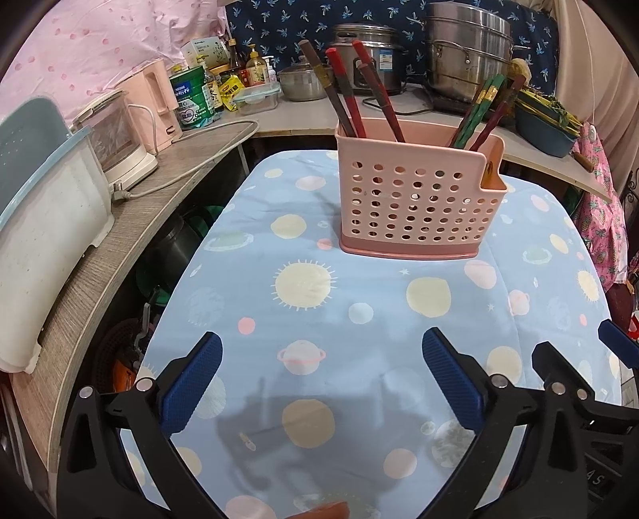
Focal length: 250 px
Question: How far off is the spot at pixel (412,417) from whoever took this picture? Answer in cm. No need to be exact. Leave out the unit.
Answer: 17

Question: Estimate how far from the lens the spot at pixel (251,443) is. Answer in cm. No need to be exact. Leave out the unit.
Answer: 17

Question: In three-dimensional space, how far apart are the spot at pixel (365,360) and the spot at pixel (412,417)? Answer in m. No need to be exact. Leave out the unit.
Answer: 0.07

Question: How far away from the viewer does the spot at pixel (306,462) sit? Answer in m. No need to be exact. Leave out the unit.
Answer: 0.15

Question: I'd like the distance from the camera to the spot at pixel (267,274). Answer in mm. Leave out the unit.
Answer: 280

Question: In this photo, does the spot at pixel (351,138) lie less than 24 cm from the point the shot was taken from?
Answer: Yes.

